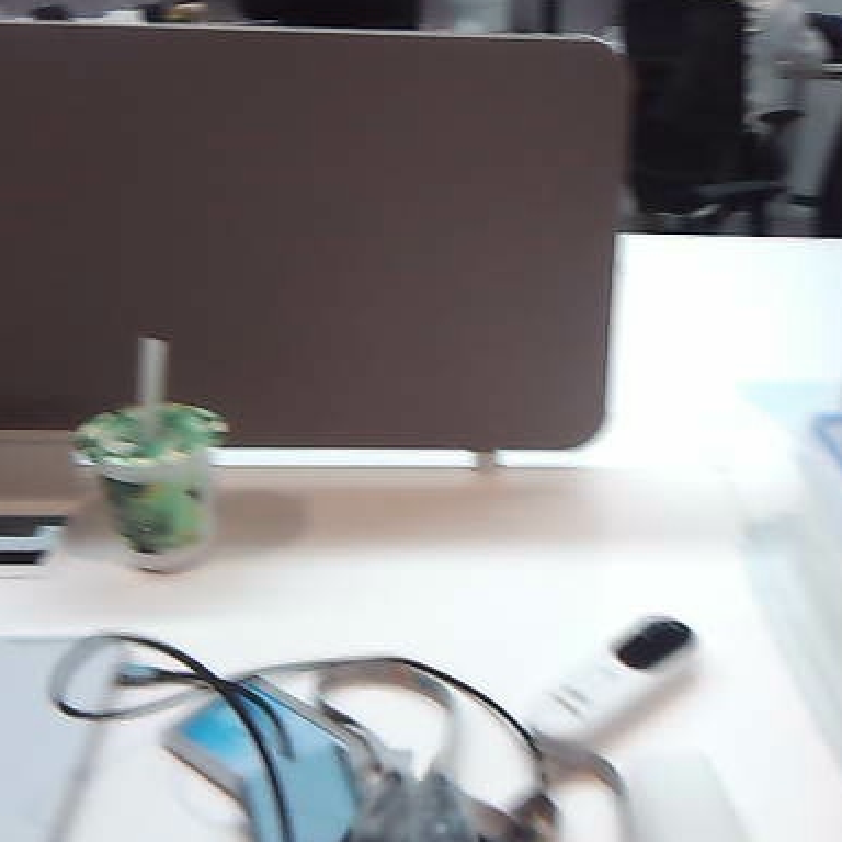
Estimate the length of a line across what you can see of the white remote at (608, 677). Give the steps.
Actual size: about 3.5 cm
Endpoints: (595, 660), (632, 708)
Apparent size = sqrt((632 - 595)^2 + (708 - 660)^2) = 61 px
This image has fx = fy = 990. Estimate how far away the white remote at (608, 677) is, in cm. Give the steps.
Distance = focal length * actual size / apparent size = 990 * 3.5 / 61 = 56.8 cm
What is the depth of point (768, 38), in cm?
348.8
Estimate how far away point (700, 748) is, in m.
0.56
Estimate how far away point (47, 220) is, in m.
0.72
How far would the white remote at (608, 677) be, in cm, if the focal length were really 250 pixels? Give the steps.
Distance = focal length * actual size / apparent size = 250 * 3.5 / 61 = 14.3 cm
